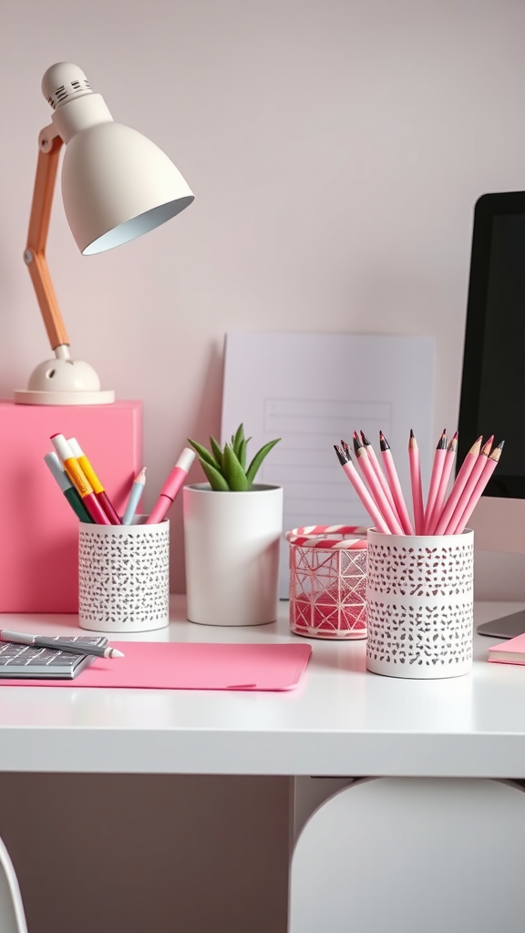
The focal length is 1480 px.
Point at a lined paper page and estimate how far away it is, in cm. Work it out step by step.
Position in the image: (326, 414)
Edge pixels: (223, 441), (433, 378)
Apparent span = √((433 - 223)² + (441 - 378)²) = 219 px
Actual span ≈ 20.2 cm
Distance from the camera = focal length · actual span / apparent span = 1480 · 20.2 / 219 = 136.5 cm
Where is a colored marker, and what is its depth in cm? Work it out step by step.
Position in the image: (78, 479)
Edge pixels: (54, 434), (103, 523)
Apparent span = √((103 - 54)² + (523 - 434)²) = 102 px
Actual span ≈ 8.3 cm
Distance from the camera = focal length · actual span / apparent span = 1480 · 8.3 / 102 = 120.4 cm
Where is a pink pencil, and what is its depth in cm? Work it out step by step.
Position in the image: (416, 484)
Edge pixels: (411, 430), (420, 534)
Apparent span = √((420 - 411)² + (534 - 430)²) = 104 px
Actual span ≈ 7.8 cm
Distance from the camera = focal length · actual span / apparent span = 1480 · 7.8 / 104 = 111.0 cm
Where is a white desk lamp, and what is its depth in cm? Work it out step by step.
Position in the image: (92, 212)
Edge pixels: (62, 403), (101, 98)
Apparent span = √((101 - 62)² + (403 - 98)²) = 307 px
Actual span ≈ 24.1 cm
Distance from the camera = focal length · actual span / apparent span = 1480 · 24.1 / 307 = 116.2 cm
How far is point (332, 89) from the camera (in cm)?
135.7
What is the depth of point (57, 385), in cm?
127.2
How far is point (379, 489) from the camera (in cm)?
109.2
